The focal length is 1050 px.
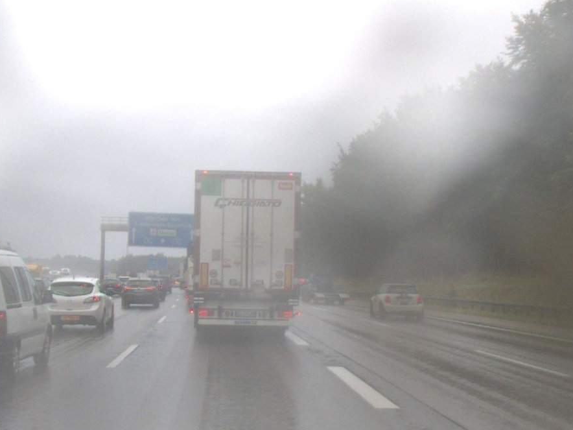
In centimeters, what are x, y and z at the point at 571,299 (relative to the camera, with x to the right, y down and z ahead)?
(1246, 354, 4613)

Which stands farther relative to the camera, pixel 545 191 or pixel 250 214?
pixel 545 191

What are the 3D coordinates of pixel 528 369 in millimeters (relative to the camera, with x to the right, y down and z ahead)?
(4216, 2559, 18280)

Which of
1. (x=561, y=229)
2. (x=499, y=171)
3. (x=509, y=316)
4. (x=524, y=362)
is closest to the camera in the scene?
(x=524, y=362)

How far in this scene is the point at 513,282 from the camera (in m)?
58.5

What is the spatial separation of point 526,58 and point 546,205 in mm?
9357

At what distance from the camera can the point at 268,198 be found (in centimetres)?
2551

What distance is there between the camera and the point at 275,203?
25.4 meters

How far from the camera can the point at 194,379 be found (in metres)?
25.1

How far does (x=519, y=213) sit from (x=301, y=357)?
2124 inches

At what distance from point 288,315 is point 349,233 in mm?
2418

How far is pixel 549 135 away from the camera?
245ft

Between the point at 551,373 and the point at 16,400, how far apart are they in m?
9.12

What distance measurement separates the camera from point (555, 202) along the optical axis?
69389 mm

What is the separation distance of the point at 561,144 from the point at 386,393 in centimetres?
5437

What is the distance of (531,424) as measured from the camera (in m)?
11.2

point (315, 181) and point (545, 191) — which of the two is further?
point (545, 191)

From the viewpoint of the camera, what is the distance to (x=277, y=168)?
25519mm

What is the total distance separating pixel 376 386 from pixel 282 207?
36.0ft

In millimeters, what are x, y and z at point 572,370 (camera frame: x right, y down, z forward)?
(4982, 2584, 18347)

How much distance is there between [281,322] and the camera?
25.4 meters

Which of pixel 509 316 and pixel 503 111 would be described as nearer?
pixel 509 316

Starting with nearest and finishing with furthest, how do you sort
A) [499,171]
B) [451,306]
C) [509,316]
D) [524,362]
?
[524,362]
[509,316]
[451,306]
[499,171]
